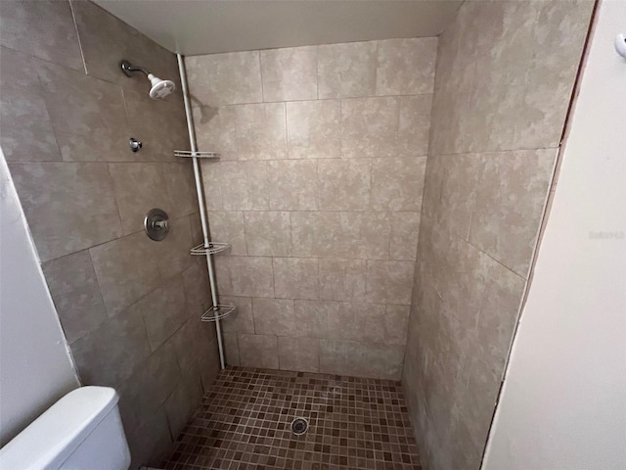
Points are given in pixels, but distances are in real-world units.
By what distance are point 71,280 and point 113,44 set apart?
96 centimetres

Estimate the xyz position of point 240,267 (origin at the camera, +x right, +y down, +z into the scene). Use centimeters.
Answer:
(-51, 23, 168)

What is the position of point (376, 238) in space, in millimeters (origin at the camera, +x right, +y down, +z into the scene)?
(393, 21, 1501)

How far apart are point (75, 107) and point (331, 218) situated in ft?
3.97

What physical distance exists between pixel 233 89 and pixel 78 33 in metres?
0.66

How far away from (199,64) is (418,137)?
1319mm

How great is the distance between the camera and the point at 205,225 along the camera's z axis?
1596 millimetres

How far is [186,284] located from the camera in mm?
1459

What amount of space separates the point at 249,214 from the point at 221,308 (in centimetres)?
74

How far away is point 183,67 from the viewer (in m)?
1.39

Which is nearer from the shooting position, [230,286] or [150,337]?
[150,337]

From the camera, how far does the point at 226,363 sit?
1915mm

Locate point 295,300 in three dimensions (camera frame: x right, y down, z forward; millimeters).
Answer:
(-120, 454, 1685)

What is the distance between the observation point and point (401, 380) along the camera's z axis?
68.1 inches

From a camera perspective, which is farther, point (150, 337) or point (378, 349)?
point (378, 349)

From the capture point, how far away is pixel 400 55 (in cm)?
125

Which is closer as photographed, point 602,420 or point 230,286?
point 602,420

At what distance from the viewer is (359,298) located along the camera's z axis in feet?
5.29

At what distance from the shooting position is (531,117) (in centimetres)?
58

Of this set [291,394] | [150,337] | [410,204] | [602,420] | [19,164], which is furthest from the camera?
[291,394]

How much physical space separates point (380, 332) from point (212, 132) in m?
1.69

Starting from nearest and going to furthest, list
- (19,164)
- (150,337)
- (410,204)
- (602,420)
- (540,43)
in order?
(602,420), (540,43), (19,164), (150,337), (410,204)

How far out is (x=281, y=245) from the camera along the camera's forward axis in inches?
62.8
